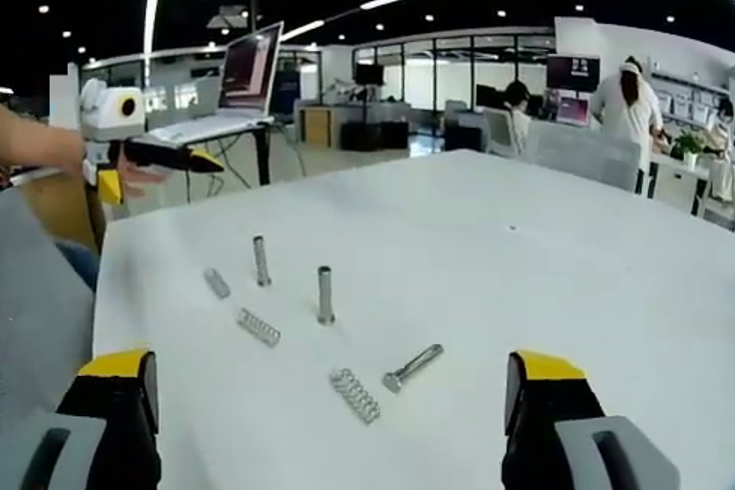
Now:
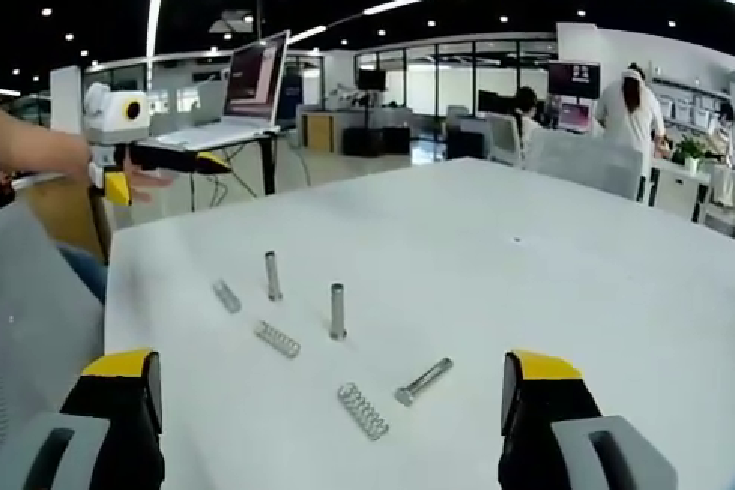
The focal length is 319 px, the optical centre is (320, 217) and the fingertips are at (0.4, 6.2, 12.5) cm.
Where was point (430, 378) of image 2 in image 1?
[419, 363]
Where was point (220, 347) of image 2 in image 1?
[210, 334]
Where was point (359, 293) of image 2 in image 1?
[349, 282]
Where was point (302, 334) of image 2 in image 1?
[291, 319]
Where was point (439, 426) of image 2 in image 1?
[430, 411]
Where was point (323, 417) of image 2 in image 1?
[315, 401]
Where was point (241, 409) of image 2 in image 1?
[228, 395]
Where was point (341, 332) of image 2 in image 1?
[330, 317]
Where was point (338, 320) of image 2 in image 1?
[326, 305]
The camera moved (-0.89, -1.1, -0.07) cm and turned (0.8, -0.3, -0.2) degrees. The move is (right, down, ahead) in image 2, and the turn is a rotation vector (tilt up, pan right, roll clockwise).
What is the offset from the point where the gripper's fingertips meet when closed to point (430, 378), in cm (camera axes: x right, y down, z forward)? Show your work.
In image 1: (419, 363)
Lens distortion: too large to triangulate
Estimated depth ~ 23.1 cm
Right of the camera ~ 9.2 cm
Down from the camera ~ 13.4 cm
Offset = (right, down, depth) - fingertips = (9.2, 13.4, 23.1) - (0.4, 6.2, 12.5) = (8.8, 7.2, 10.6) cm
Is that point where the fingertips would close? no
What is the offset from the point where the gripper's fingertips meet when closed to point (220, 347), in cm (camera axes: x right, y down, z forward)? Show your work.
In image 1: (210, 334)
Lens distortion: too large to triangulate
Estimated depth ~ 28.0 cm
Right of the camera ~ -9.7 cm
Down from the camera ~ 12.6 cm
Offset = (right, down, depth) - fingertips = (-9.7, 12.6, 28.0) - (0.4, 6.2, 12.5) = (-10.1, 6.4, 15.5) cm
Is that point where the fingertips would close? no
